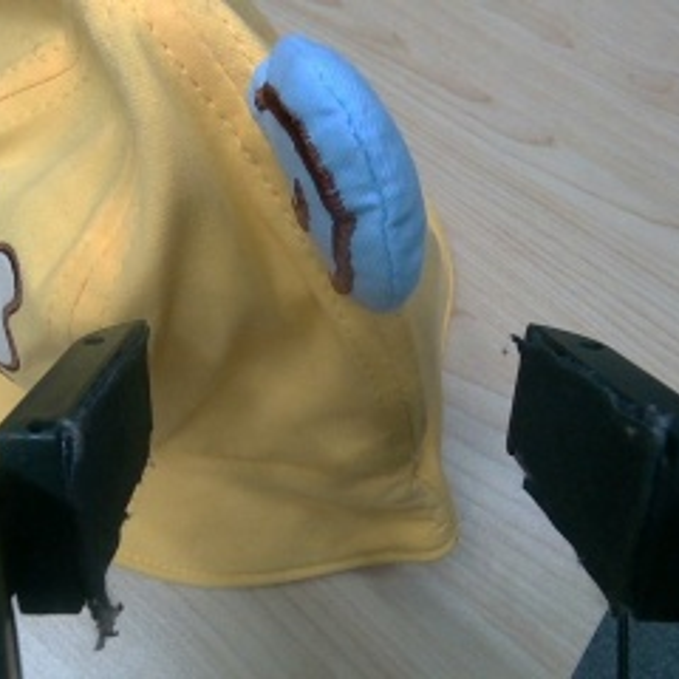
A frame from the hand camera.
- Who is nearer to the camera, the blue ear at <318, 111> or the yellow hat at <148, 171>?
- the blue ear
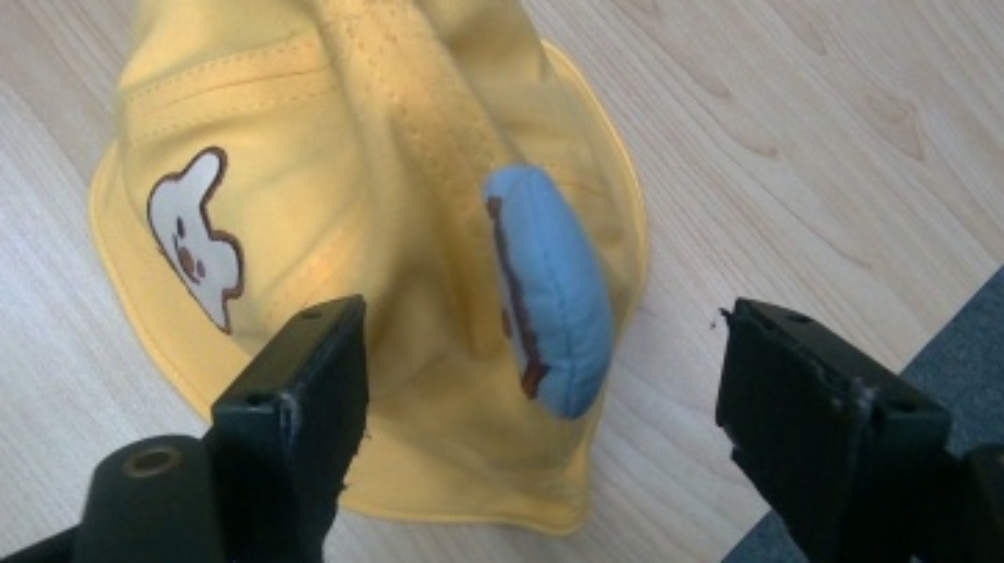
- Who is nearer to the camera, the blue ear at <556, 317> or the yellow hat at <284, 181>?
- the blue ear
